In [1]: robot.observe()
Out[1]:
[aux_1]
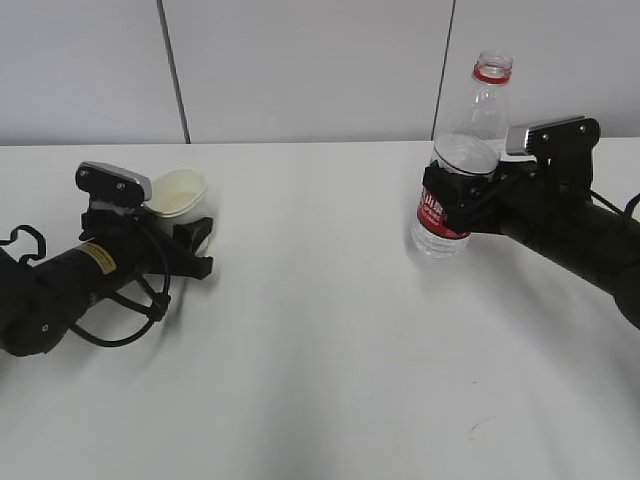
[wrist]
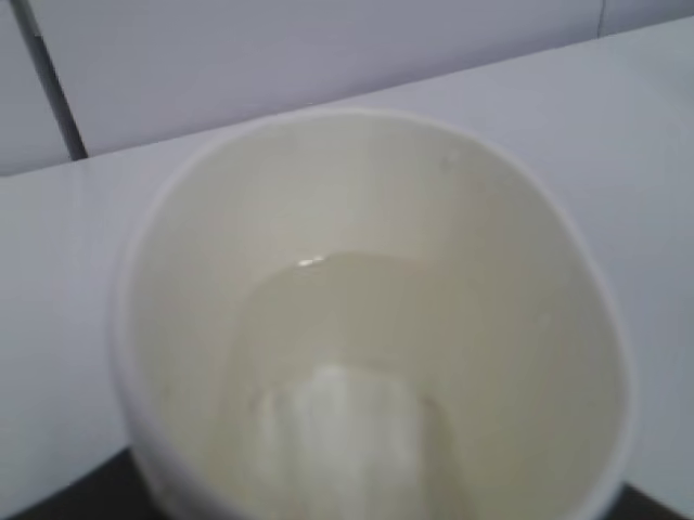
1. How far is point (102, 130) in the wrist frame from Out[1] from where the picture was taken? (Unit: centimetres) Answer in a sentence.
As far as I can tell, point (102, 130) in the wrist frame from Out[1] is 30.6 centimetres from the camera.
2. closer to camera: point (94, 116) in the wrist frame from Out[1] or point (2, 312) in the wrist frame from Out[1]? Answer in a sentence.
Of point (94, 116) in the wrist frame from Out[1] and point (2, 312) in the wrist frame from Out[1], the one in front from the camera's view is point (2, 312) in the wrist frame from Out[1].
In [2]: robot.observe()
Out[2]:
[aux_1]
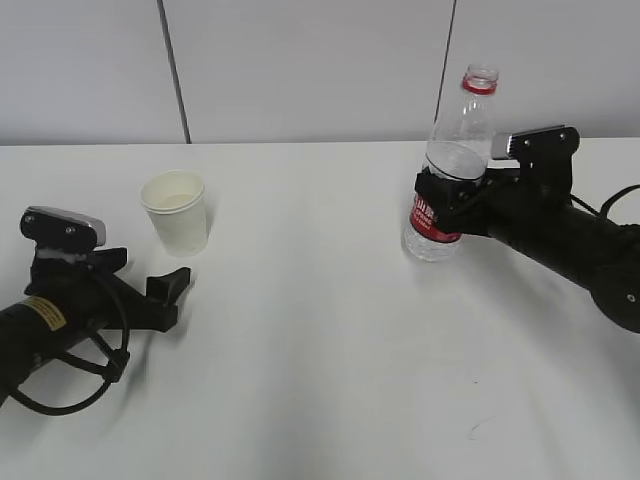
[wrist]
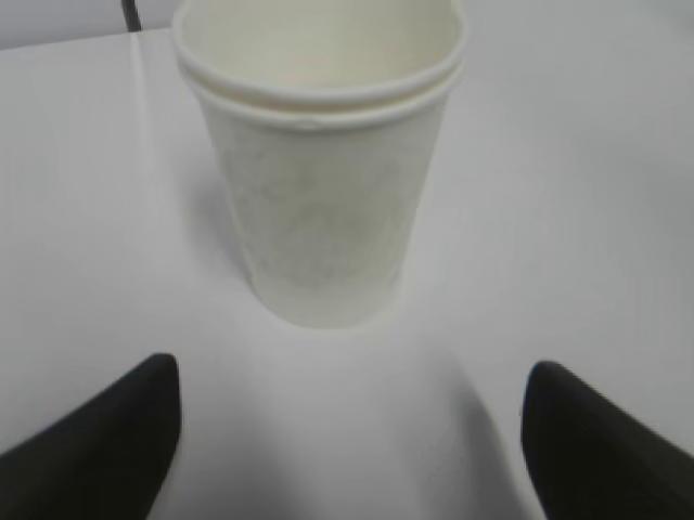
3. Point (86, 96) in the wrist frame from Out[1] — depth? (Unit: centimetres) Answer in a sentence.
The camera sees point (86, 96) in the wrist frame from Out[1] at a depth of 29.3 centimetres.
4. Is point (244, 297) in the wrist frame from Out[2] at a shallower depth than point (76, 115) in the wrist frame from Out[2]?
Yes.
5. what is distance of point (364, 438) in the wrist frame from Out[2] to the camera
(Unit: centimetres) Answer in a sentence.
Along the camera's viewing axis, point (364, 438) in the wrist frame from Out[2] is 13.7 centimetres out.
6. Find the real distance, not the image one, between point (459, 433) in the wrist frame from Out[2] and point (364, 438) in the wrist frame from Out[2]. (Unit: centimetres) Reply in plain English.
Straight-line distance, point (459, 433) in the wrist frame from Out[2] to point (364, 438) in the wrist frame from Out[2]: 2.6 centimetres.
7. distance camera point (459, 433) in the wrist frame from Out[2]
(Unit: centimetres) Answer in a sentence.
The camera depth at point (459, 433) in the wrist frame from Out[2] is 14.2 centimetres.
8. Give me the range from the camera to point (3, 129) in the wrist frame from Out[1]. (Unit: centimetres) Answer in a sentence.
The camera is separated from point (3, 129) in the wrist frame from Out[1] by 28.6 centimetres.
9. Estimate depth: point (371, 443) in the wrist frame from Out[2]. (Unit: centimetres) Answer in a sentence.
The range from the camera to point (371, 443) in the wrist frame from Out[2] is 13.6 centimetres.
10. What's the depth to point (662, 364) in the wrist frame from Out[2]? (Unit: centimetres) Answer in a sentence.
Point (662, 364) in the wrist frame from Out[2] lies at roughly 16.4 centimetres from the camera.
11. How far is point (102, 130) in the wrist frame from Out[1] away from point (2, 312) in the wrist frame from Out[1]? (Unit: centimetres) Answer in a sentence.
The real-world distance between point (102, 130) in the wrist frame from Out[1] and point (2, 312) in the wrist frame from Out[1] is approximately 12.5 centimetres.
